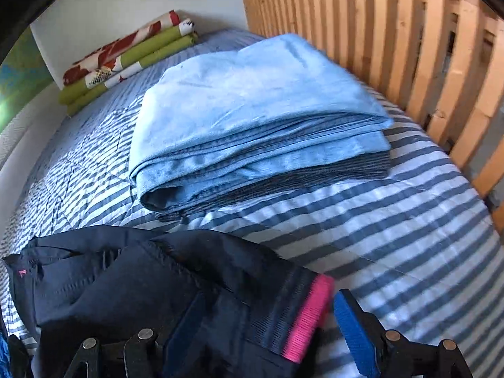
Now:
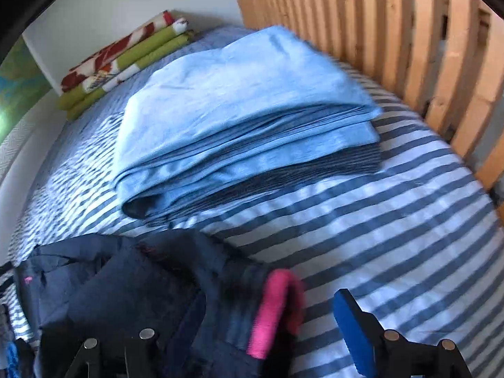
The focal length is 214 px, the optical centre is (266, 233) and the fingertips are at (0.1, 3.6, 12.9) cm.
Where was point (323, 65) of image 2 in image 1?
[339, 75]
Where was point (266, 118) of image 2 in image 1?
[292, 121]
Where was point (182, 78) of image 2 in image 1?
[200, 76]
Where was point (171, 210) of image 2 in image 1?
[192, 204]
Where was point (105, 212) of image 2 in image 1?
[111, 205]
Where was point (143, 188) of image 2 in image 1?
[167, 178]
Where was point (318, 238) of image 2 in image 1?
[335, 236]
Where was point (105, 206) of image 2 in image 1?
[112, 200]
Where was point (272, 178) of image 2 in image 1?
[290, 179]
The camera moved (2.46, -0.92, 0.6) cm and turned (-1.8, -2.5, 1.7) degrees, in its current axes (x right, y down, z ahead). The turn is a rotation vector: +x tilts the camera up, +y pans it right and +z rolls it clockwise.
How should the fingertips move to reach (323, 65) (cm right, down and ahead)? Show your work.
Match in image 1: (339, 75)
Lens distortion: too large to triangulate
Depth ≈ 14.7 cm
Right of the camera ≈ 5.3 cm
Down from the camera ≈ -15.7 cm
From the fingertips = (right, down, depth) − fingertips = (5.3, -15.7, 14.7) − (0.1, 3.6, 12.9) = (5.2, -19.3, 1.8) cm
Between the fingers? no
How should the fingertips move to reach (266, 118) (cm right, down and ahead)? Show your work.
Match in image 1: (292, 121)
Lens distortion: too large to triangulate
Depth ≈ 14.0 cm
Right of the camera ≈ 0.0 cm
Down from the camera ≈ -8.4 cm
From the fingertips = (right, down, depth) − fingertips = (0.0, -8.4, 14.0) − (0.1, 3.6, 12.9) = (-0.1, -12.0, 1.1) cm
Between the fingers? no
